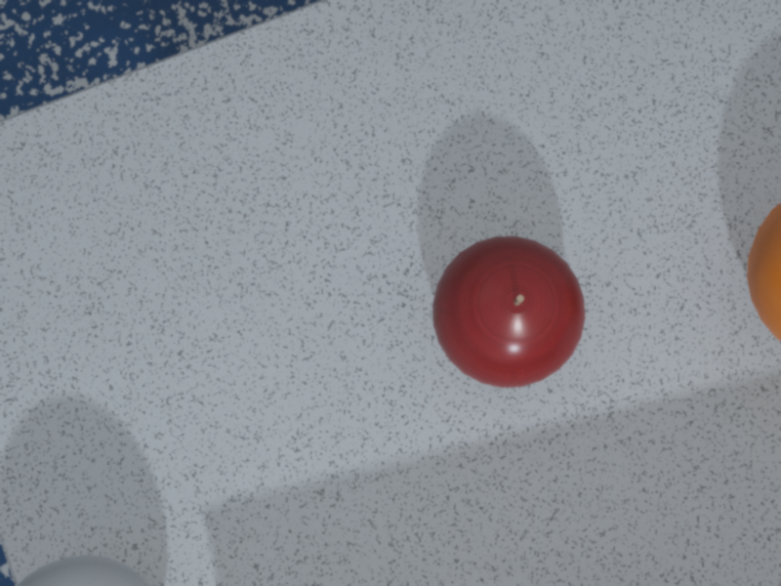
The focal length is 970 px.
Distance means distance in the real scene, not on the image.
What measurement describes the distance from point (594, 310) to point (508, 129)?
0.089 metres

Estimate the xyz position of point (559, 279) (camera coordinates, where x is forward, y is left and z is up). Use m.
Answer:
(0.371, -0.065, 0.005)

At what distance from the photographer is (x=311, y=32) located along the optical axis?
0.440m

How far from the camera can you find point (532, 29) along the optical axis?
440 millimetres

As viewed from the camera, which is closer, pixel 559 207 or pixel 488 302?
pixel 488 302

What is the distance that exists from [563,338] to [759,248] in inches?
3.48

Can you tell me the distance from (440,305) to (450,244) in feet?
0.172

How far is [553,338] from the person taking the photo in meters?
0.368

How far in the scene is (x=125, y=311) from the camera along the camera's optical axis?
16.61 inches

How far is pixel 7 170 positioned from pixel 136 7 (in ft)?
2.968

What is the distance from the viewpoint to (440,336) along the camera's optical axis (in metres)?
0.384

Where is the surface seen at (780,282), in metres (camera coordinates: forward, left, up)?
(0.372, -0.150, 0.004)

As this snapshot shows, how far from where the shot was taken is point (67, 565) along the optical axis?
1.188 ft

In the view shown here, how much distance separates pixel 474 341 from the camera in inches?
14.54

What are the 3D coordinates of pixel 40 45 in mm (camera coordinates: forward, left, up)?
(1255, 453, 321)

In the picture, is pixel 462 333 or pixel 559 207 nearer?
pixel 462 333

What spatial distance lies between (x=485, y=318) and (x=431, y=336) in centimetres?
5.8

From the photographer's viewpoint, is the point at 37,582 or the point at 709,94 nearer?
the point at 37,582

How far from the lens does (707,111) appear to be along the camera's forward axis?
434 mm

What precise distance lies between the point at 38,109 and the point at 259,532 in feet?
0.695

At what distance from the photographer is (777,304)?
376 mm
